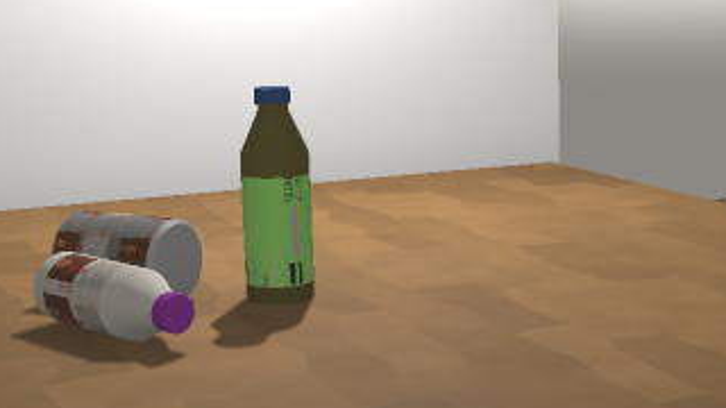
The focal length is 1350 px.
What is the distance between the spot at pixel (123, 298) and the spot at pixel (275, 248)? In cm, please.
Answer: 16
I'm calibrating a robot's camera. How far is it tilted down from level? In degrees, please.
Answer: 10
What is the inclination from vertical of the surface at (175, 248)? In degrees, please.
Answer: 0
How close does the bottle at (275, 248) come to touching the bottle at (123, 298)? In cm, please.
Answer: 10
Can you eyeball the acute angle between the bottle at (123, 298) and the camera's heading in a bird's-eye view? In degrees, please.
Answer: 45
